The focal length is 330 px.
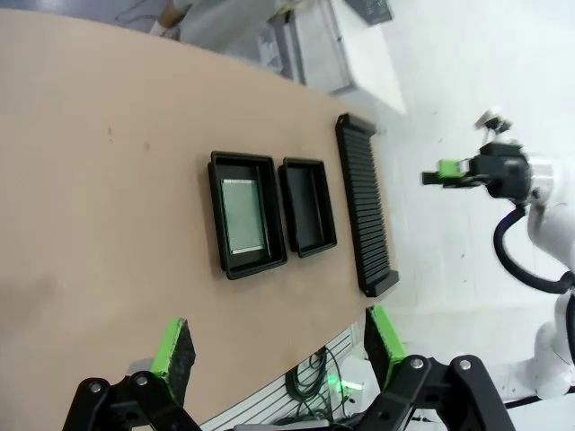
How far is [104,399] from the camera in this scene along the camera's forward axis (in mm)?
80

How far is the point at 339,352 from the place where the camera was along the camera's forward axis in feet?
3.06

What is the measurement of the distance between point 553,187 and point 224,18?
3.807 ft

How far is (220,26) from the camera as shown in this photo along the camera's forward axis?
42.00 inches

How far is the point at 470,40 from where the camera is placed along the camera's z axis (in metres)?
1.49

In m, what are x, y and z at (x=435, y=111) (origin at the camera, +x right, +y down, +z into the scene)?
(0.879, -0.638, 1.707)

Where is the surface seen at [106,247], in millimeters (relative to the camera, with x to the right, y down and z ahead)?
(-214, 33, 344)

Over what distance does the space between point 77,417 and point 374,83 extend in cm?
131.7

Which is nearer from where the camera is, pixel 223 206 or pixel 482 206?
pixel 223 206

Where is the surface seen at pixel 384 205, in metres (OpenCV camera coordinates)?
(0.308, -0.046, 0.991)

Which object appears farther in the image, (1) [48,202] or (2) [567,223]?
(2) [567,223]

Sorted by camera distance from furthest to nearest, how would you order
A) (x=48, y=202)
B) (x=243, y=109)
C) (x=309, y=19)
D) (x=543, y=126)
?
1. (x=309, y=19)
2. (x=543, y=126)
3. (x=243, y=109)
4. (x=48, y=202)

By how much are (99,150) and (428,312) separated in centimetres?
193.6

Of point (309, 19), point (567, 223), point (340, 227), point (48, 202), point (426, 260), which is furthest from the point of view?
point (309, 19)

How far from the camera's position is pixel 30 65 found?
0.883 ft

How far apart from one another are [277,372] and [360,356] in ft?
1.91

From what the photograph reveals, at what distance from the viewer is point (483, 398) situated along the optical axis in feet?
0.24

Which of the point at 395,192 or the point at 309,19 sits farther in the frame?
the point at 309,19

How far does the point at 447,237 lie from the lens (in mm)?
1718

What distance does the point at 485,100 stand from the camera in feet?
4.89

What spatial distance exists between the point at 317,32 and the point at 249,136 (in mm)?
2120

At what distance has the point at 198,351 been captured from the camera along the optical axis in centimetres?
42.4

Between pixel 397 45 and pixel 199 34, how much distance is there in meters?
1.33
